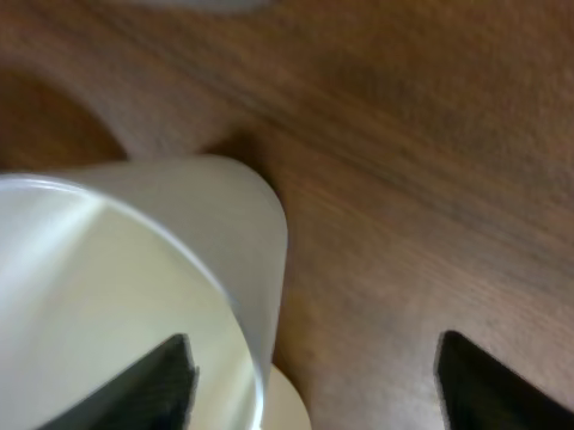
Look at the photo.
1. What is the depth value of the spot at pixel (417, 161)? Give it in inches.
~5.5 inches.
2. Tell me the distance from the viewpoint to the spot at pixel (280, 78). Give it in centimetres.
~14.0 centimetres.
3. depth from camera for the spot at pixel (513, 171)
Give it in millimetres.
~133 millimetres.
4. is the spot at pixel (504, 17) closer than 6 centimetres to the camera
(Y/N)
N.
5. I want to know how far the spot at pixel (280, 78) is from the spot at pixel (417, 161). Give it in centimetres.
~5.8 centimetres.
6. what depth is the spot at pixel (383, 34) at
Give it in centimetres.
~12.9 centimetres.
